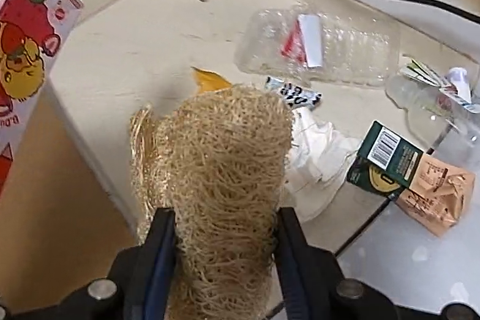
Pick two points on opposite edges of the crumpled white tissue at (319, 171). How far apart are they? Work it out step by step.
Real size ~ 8.5 cm
Edge pixels: (313, 219), (327, 122)
Apparent size = sqrt((327 - 313)**2 + (219 - 122)**2) = 98 px
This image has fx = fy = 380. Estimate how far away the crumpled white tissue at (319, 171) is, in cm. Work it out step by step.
Depth = focal length * real size / apparent size = 380 * 8.5 / 98 = 33.0 cm
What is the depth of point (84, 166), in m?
0.387
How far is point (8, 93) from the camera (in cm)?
17.1
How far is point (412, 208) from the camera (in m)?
0.268
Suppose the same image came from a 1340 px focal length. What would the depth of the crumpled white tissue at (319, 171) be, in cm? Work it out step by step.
Depth = focal length * real size / apparent size = 1340 * 8.5 / 98 = 116.2 cm
